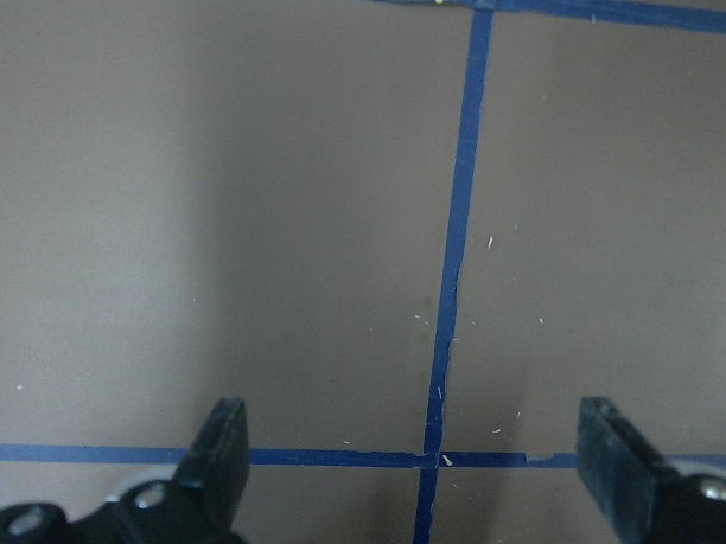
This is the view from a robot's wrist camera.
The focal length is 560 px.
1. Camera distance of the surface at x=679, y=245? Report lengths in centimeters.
29 centimeters
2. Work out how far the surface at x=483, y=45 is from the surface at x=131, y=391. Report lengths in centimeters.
25 centimeters
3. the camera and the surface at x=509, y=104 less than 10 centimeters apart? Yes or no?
no
